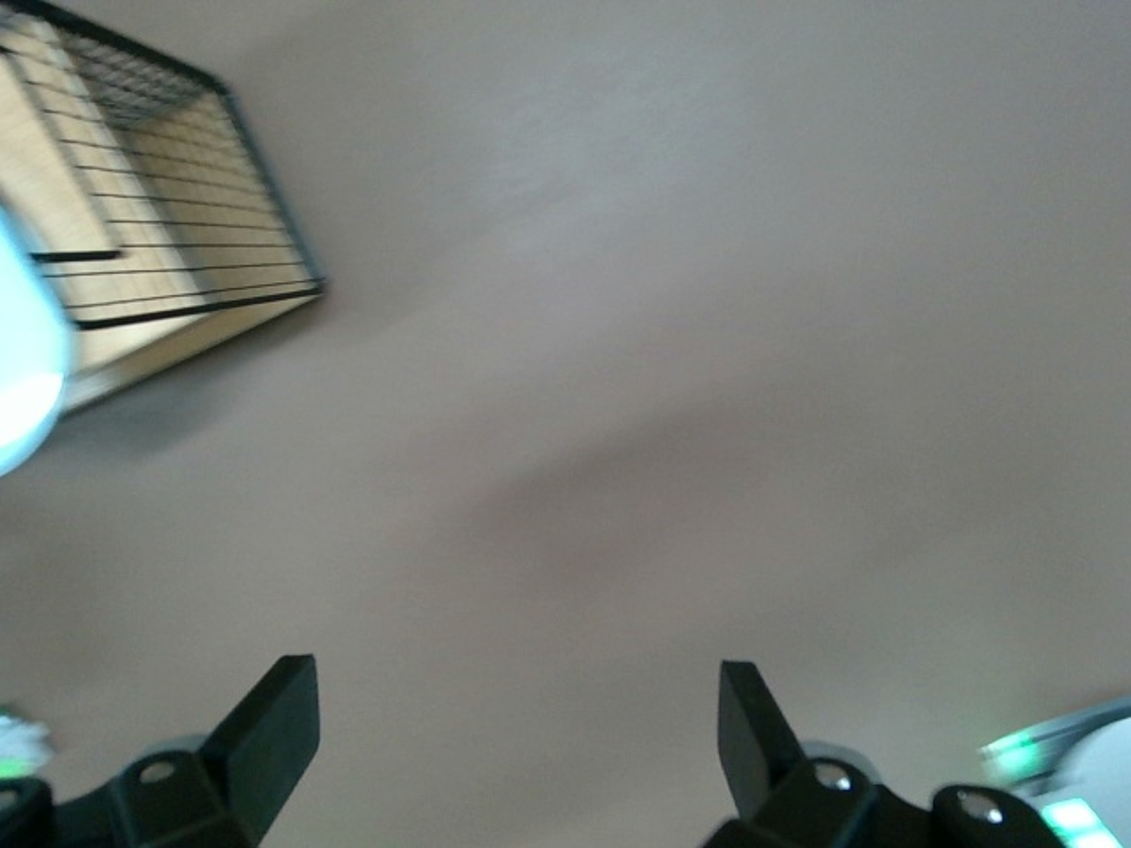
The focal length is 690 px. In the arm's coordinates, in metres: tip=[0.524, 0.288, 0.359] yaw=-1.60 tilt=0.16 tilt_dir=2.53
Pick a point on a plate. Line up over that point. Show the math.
Plate: pixel (20, 378)
Spot straight below the gripper: (593, 386)
Gap right in the image ≈ -0.301 m
Gap up in the image ≈ 0.036 m
Image right, in the arm's axes = (cos(yaw), sin(yaw)) = (cos(-1.60), sin(-1.60)) = (-0.029, -1.000)
Image up, in the arm's axes = (-sin(yaw), cos(yaw)) = (1.000, -0.029)
Move = gap right × image right + gap up × image up = -0.301 × (-0.029, -1.000) + 0.036 × (1.000, -0.029) = (0.045, 0.300) m
Target = tip + move = (0.524, 0.288) + (0.045, 0.300) = (0.569, 0.588) m
Length of the move = √(0.045² + 0.300²) = 0.303 m
Lined up before the move (within 0.02 m)? 0.303 ≥ 0.02, so no
